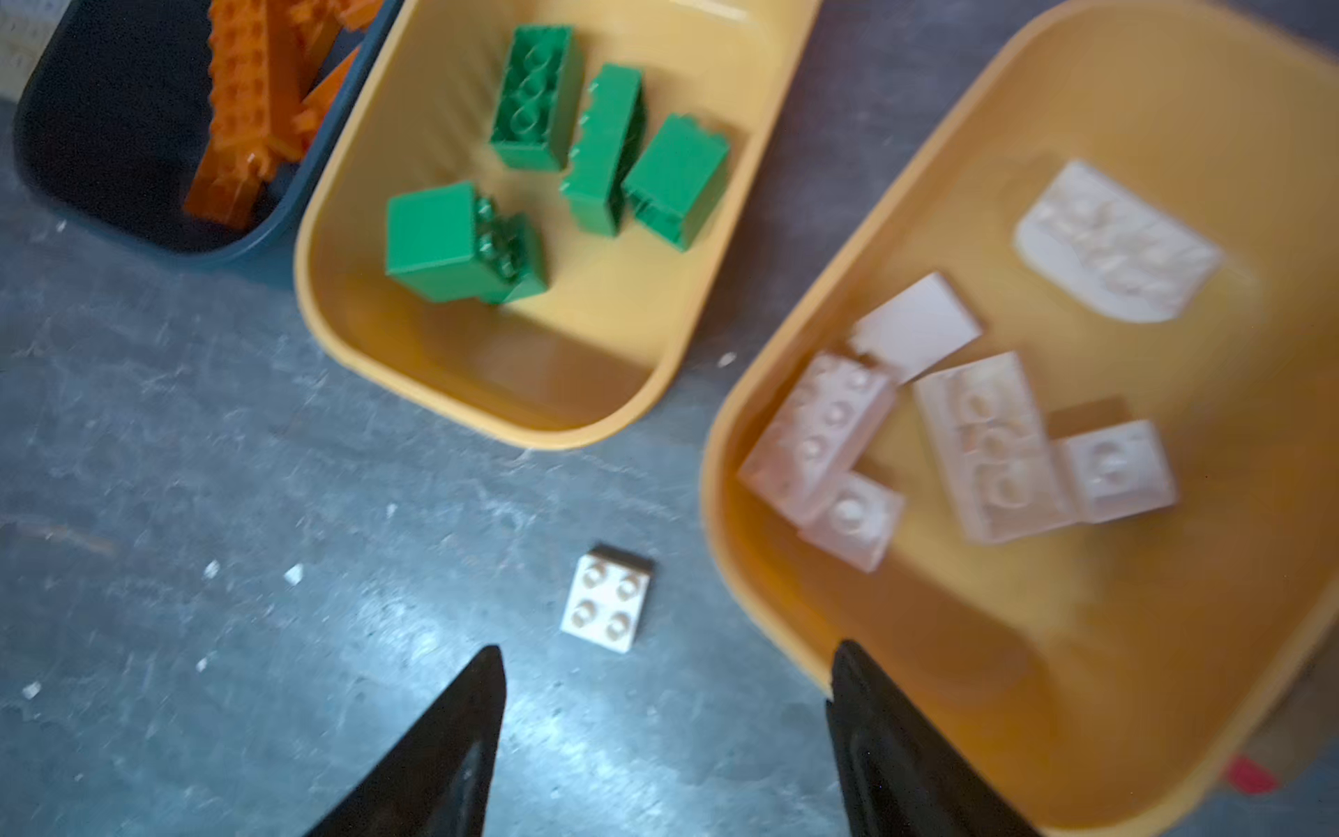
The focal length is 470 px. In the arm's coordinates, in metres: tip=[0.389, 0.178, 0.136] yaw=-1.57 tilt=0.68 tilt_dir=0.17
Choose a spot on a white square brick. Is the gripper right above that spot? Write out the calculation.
White square brick: at (609, 605)
Going straight down, the gripper lands at: (698, 588)
Error right in the picture ≈ -0.039 m
Error up in the picture ≈ -0.007 m
Picture right, in the arm's axes = (cos(yaw), sin(yaw)) = (cos(-1.57), sin(-1.57)) = (0.001, -1.000)
Picture up, in the arm's axes = (-sin(yaw), cos(yaw)) = (1.000, 0.001)
Move = error right × picture right + error up × picture up = -0.039 × (0.001, -1.000) + (-0.007) × (1.000, 0.001) = (-0.007, 0.039) m
Target = tip + move = (0.389, 0.178) + (-0.007, 0.039) = (0.382, 0.217) m
Length of the move = √((-0.007)² + 0.039²) = 0.040 m
Lined up (within 0.02 m)? 0.040 ≥ 0.02, so no
